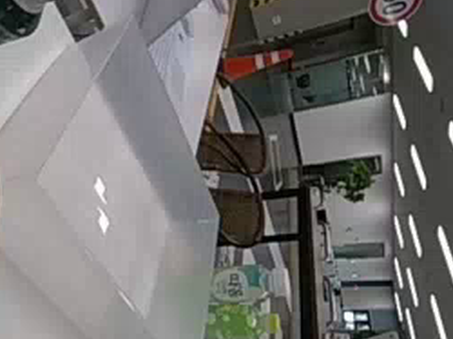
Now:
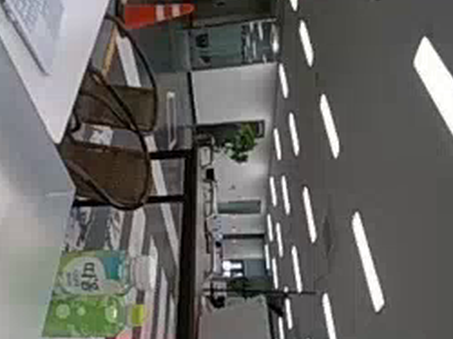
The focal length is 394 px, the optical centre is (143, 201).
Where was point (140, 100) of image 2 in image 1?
[245, 145]
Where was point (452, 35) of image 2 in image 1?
out of view
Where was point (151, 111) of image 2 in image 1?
[259, 154]
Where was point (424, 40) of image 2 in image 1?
out of view
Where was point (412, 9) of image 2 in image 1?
out of view
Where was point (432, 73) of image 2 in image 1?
out of view
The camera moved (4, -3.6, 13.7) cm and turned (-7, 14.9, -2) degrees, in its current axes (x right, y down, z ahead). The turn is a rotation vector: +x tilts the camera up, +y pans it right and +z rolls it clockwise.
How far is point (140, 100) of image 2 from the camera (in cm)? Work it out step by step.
In image 1: (245, 145)
Lens distortion: small
Without the rotation = (245, 145) rotated by (7, -14.9, 2) degrees = (144, 99)
Disparity in x = 144 - 140 = 4 px, too small to triangulate
Depth by eye ≈ 185.2 cm
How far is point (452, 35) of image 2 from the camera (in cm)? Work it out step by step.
In image 1: out of view, so can't triangulate
Depth by eye ≈ 286.7 cm
